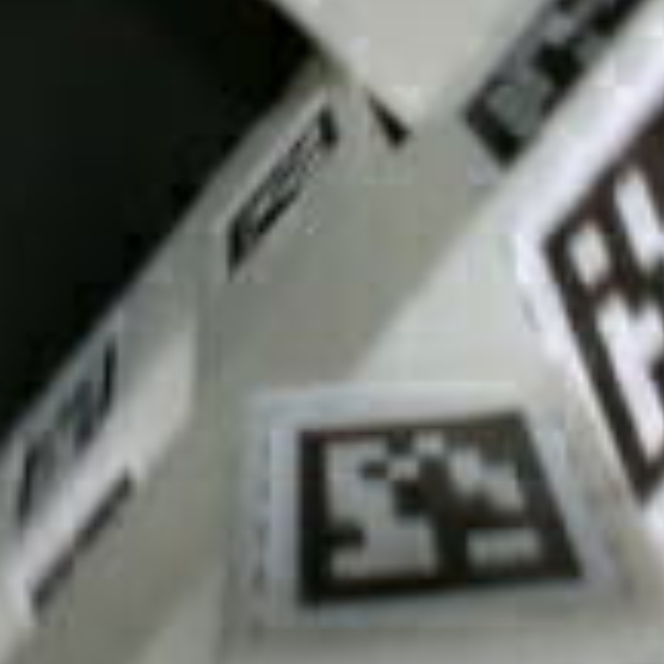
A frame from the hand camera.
How much distance separates the camera from the spot at (451, 119)? In centimeters, please.

11.8

Is the spot at (494, 261) at less than 4.6 centimeters from the camera? Yes or no?

no

Looking at this photo, is the spot at (255, 205) or the spot at (402, 365) farther from where the picture was taken?

spot at (255, 205)

please estimate depth for the spot at (335, 660)
In centimeters, please.

6.3

